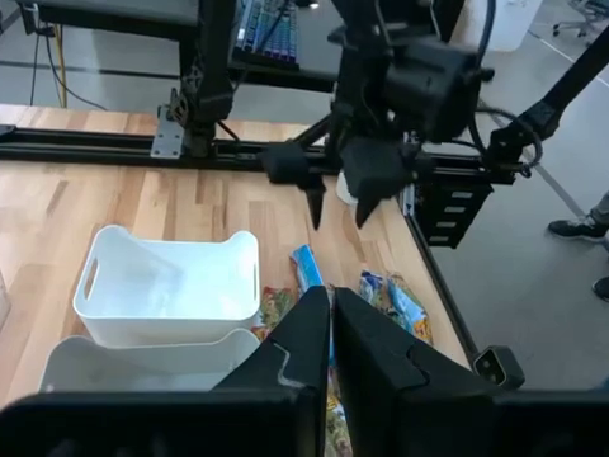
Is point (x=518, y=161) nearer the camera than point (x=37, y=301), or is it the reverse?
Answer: point (x=37, y=301)
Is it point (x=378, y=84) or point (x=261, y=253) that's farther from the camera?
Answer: point (x=261, y=253)
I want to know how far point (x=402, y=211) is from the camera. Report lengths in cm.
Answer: 73.6 centimetres
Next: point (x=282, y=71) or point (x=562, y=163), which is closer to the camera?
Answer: point (x=282, y=71)
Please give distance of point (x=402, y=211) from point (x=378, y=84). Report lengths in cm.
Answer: 39.1 centimetres
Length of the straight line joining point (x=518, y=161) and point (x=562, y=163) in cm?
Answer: 227.6 centimetres
